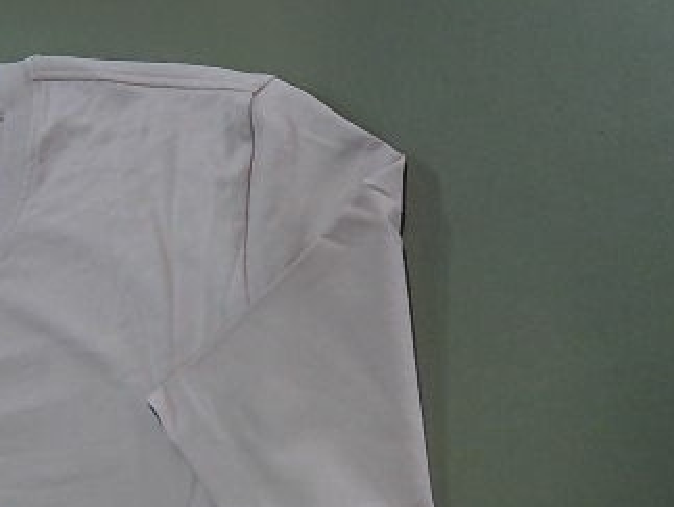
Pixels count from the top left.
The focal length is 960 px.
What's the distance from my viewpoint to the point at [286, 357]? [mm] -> Around 384 mm.
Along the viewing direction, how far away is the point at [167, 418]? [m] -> Roughly 0.402 m from the viewpoint.
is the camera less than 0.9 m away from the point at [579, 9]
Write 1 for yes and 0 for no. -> 1
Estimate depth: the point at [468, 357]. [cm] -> 35.2 cm from the camera.
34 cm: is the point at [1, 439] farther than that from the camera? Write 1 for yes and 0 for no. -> 1
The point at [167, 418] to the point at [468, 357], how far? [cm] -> That's roughly 12.9 cm.
